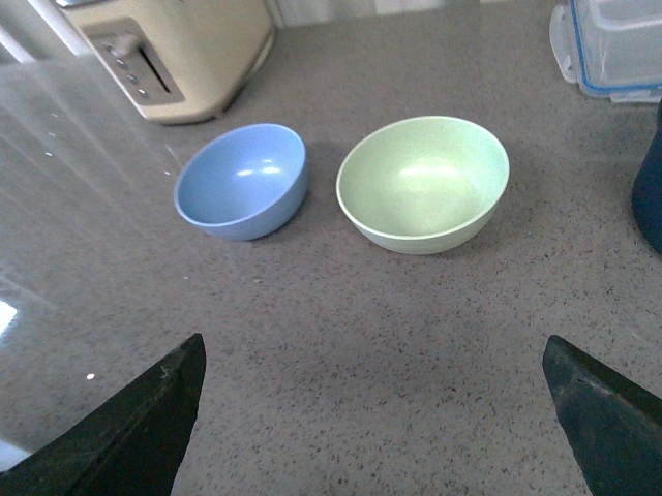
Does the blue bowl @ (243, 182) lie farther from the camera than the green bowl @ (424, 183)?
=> yep
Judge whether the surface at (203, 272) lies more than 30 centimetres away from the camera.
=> yep
